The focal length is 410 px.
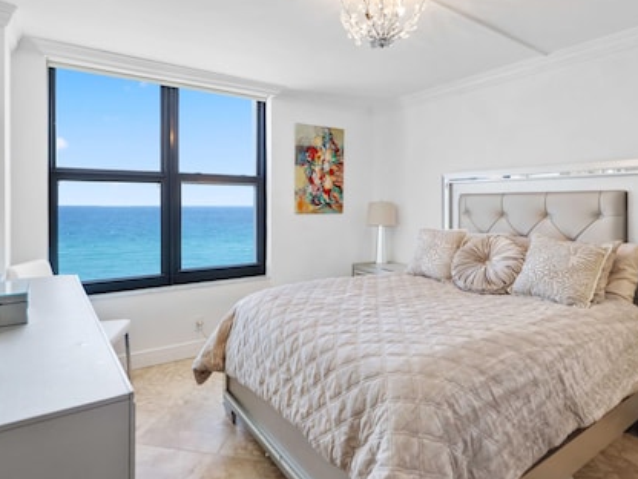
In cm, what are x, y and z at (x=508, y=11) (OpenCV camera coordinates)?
(106, -129, 223)

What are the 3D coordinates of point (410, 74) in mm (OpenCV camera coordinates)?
(770, -1404, 3384)

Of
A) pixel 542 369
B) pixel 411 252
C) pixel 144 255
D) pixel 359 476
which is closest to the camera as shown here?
pixel 359 476

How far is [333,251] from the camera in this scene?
4.40 meters

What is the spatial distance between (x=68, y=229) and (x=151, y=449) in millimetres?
1799

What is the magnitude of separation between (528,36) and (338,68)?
1.38m

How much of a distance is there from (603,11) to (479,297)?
177 cm

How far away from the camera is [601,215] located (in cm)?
270

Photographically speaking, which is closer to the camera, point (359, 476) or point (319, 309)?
point (359, 476)

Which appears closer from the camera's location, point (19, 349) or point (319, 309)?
point (19, 349)

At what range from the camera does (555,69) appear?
2957 mm

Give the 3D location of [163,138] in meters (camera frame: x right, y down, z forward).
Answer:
(-1.33, -0.87, 3.44)

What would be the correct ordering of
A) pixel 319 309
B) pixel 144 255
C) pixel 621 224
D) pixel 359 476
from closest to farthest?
pixel 359 476
pixel 319 309
pixel 621 224
pixel 144 255

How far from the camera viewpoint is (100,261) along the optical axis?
3.32 meters

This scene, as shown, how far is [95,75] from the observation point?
319cm

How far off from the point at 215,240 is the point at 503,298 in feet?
8.26

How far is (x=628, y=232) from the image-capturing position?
2.64 metres

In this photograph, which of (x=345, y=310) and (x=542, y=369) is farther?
(x=345, y=310)

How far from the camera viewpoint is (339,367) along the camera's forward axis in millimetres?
1610

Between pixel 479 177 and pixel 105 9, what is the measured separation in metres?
2.95

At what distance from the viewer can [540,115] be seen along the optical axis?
308cm

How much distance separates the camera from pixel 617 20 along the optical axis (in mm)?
2348

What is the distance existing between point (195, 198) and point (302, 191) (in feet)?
3.47
